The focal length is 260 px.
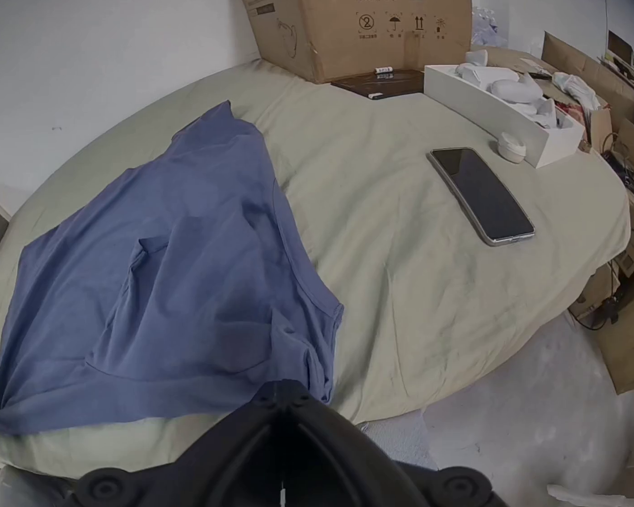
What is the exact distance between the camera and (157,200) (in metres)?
0.320

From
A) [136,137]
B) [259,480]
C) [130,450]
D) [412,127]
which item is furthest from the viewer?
[136,137]

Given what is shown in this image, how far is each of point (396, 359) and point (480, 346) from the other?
74 mm

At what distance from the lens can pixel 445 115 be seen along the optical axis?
0.389m

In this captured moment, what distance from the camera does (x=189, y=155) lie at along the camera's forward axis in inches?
14.76

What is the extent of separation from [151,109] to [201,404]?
1.010m

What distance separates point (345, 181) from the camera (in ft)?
0.981

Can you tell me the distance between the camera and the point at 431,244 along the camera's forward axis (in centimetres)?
23.4

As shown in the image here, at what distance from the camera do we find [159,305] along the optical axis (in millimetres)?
217

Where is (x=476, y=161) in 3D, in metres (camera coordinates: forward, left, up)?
(0.299, -0.219, 0.127)

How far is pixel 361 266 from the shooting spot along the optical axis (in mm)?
227

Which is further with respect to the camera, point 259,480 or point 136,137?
point 136,137

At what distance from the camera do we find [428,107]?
408 mm

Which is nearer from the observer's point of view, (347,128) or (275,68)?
(347,128)

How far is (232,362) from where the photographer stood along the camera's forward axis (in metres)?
0.182

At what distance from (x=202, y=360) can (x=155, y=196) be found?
0.884 ft

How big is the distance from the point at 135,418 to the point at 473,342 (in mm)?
297

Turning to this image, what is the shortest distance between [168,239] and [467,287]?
329mm

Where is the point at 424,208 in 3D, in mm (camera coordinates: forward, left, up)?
(262, -115, 49)

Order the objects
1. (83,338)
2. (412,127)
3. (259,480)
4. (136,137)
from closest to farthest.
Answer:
1. (259,480)
2. (83,338)
3. (412,127)
4. (136,137)

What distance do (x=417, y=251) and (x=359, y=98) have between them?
371 millimetres

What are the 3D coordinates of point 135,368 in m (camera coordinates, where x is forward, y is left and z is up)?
(0.181, 0.168, -0.106)

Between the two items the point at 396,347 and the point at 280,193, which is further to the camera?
the point at 280,193
